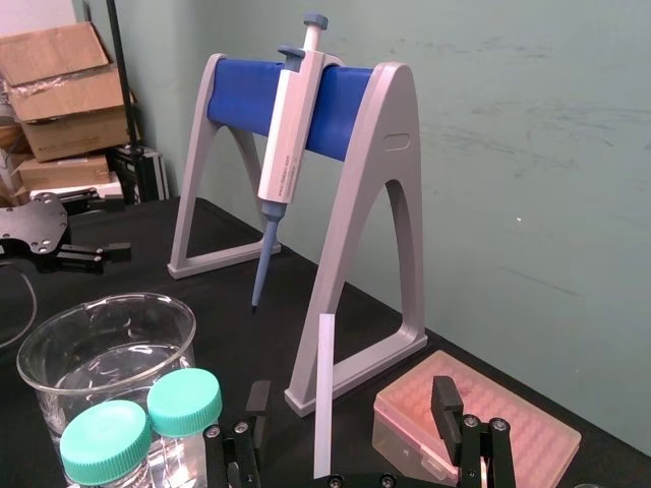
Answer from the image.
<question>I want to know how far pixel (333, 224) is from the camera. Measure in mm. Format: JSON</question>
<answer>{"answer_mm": 299}</answer>
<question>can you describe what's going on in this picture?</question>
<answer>it's a lab-style setup on a black surface, with a pipette hanging on a stand in the middle. around it are a clear glass beaker, two capped bottles and a see-through box, with black gripper parts at the bottom edge. some cardboard boxes are piled up in the back left.</answer>
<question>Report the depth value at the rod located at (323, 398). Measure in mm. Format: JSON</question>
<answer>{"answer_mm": 166}</answer>
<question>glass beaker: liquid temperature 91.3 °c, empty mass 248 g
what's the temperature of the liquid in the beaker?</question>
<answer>91.3 °c</answer>
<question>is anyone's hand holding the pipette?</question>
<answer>no, it's on the stand</answer>
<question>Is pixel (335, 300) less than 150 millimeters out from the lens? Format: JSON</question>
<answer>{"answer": false}</answer>
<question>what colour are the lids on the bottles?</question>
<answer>the bottle lids are teal green.</answer>
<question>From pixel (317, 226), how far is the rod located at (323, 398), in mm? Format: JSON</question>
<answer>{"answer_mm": 843}</answer>
